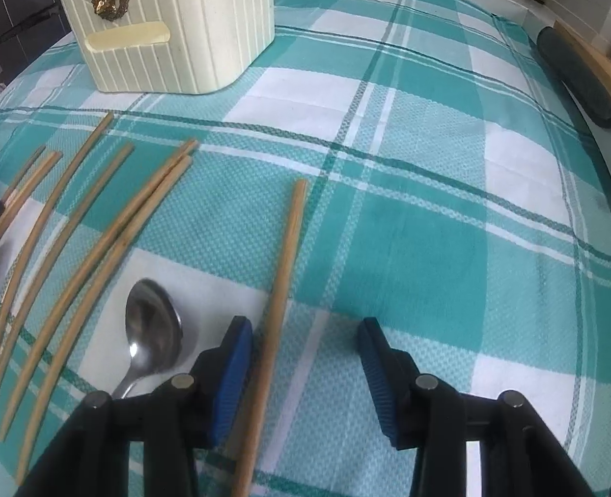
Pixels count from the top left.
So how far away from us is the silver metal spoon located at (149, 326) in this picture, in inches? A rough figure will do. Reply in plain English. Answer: The silver metal spoon located at (149, 326) lies at roughly 4 in from the camera.
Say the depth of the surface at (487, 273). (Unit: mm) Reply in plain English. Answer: The camera is separated from the surface at (487, 273) by 136 mm.
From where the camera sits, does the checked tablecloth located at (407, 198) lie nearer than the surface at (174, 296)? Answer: no
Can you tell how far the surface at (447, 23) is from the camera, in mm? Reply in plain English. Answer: From the lens, the surface at (447, 23) is about 294 mm away.
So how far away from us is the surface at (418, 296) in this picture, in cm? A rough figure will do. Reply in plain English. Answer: The estimated depth of the surface at (418, 296) from the camera is 13 cm.
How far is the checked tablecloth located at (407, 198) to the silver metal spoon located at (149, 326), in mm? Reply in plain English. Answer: distance from the checked tablecloth located at (407, 198) to the silver metal spoon located at (149, 326) is roughly 139 mm
